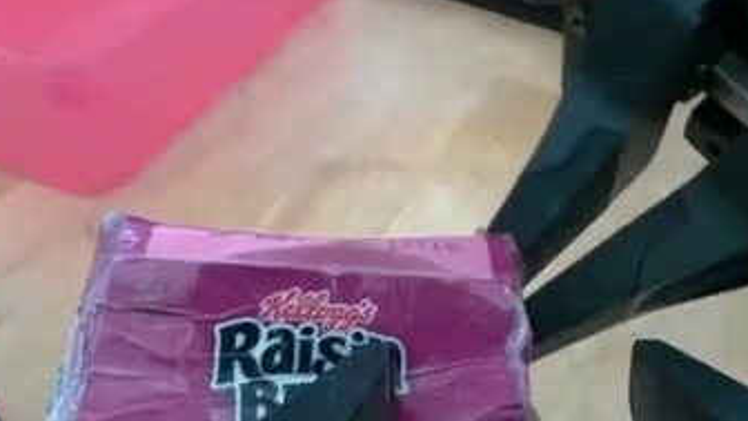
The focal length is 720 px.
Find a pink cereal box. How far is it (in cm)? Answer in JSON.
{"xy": [306, 350], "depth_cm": 10.9}
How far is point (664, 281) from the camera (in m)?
0.128
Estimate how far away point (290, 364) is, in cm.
10.8
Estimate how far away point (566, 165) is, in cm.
13.6
